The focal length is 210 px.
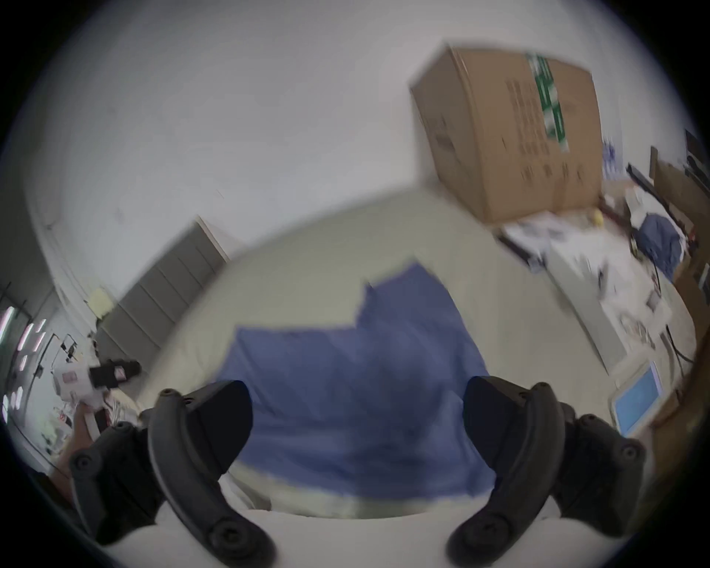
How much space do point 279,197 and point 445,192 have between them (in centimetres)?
90.5

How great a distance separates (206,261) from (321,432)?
1.35 metres

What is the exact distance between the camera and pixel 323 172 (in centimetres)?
102.3

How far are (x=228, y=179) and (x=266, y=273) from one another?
0.73 meters

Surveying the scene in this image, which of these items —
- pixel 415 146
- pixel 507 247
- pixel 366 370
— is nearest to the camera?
pixel 366 370

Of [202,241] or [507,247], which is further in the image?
[202,241]

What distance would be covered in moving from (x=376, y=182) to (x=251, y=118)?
0.79m

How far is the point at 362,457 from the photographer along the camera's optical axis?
0.24 meters

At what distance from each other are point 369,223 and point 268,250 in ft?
1.99

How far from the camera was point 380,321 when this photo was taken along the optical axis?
43.0 cm

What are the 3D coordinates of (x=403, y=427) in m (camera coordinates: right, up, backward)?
(0.071, -0.209, -0.257)

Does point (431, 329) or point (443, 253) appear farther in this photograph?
point (443, 253)

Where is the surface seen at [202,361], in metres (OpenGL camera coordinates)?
(-0.527, -0.265, -0.571)

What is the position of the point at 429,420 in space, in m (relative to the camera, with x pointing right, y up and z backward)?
(0.107, -0.193, -0.246)

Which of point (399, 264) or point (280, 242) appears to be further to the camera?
point (280, 242)

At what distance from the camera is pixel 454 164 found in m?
0.64

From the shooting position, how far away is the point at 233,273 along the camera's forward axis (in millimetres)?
1084

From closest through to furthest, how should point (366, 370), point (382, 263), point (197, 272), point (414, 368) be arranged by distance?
point (414, 368)
point (366, 370)
point (382, 263)
point (197, 272)

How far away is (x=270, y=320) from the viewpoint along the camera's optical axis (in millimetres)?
593

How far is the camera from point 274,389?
39.0cm

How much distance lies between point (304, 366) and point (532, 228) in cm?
68.1

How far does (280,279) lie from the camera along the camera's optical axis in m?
0.77

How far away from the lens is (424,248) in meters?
0.57
